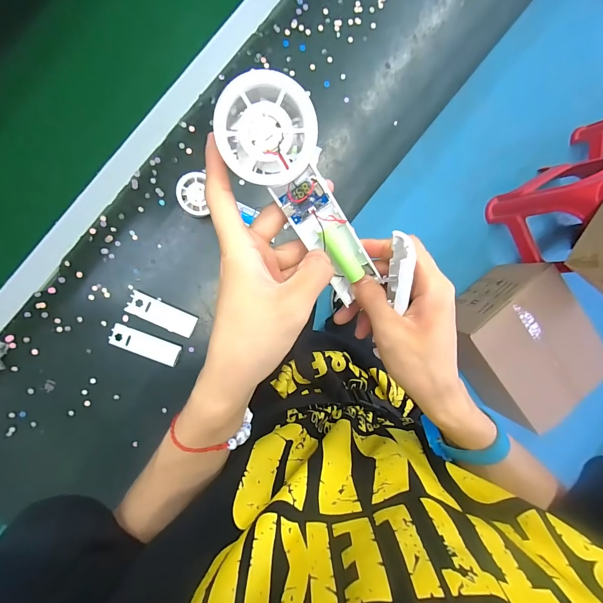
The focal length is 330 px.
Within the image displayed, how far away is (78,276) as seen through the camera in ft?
1.630

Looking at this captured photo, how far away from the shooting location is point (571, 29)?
130.2 centimetres

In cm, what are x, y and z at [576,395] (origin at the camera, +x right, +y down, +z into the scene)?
(94.5, 32.3, 114.0)

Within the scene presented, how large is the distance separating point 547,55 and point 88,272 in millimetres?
1827

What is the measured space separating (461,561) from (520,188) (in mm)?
1394

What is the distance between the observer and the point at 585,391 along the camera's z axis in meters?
1.129

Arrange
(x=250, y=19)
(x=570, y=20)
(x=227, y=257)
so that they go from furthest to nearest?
(x=570, y=20) > (x=250, y=19) > (x=227, y=257)

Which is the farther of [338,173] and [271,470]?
[338,173]

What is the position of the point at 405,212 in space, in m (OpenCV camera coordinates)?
(0.436, -0.374, 1.388)

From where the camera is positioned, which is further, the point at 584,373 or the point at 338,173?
the point at 584,373

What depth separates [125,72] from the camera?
53.6 centimetres

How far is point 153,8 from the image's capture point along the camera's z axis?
20.41 inches

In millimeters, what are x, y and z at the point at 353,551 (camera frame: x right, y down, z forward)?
(29, 140, 185)

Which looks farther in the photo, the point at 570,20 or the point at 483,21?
the point at 570,20

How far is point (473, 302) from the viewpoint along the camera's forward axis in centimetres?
121.7

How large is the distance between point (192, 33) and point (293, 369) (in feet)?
1.930

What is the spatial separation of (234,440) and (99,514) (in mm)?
114

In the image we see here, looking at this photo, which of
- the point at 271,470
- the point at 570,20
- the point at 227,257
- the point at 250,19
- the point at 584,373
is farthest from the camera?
the point at 570,20

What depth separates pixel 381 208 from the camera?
1392mm

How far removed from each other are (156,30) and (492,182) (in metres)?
1.254

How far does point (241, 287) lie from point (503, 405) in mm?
1240

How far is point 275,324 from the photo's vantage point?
7.30 inches

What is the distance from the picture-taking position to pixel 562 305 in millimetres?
1073
